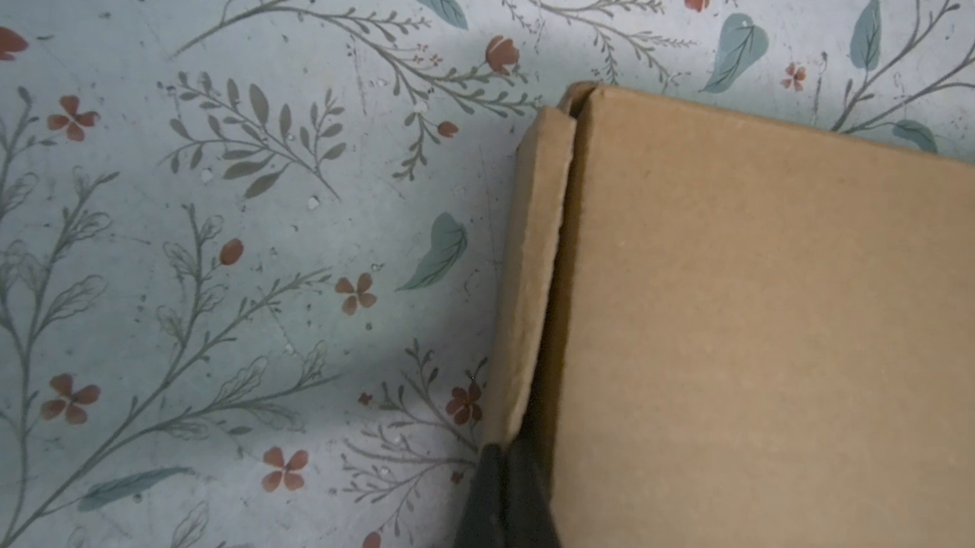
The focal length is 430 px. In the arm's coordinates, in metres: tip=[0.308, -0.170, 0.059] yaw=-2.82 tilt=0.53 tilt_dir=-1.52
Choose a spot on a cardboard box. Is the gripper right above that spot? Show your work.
Cardboard box: pixel (812, 394)
Spot straight below the gripper: (475, 395)
Error right in the image ≈ 0.076 m
Error up in the image ≈ 0.014 m
Image right, in the arm's axes = (cos(yaw), sin(yaw)) = (cos(-2.82), sin(-2.82)) = (-0.949, -0.316)
Image up, in the arm's axes = (-sin(yaw), cos(yaw)) = (0.316, -0.949)
Move = error right · image right + error up · image up = 0.076 · (-0.949, -0.316) + 0.014 · (0.316, -0.949) = (-0.068, -0.037) m
Goal = tip + move = (0.308, -0.170) + (-0.068, -0.037) = (0.240, -0.207) m
Distance to move = √((-0.068)² + (-0.037)²) = 0.077 m
Lined up (within 0.02 m)? 0.077 ≥ 0.02, so no
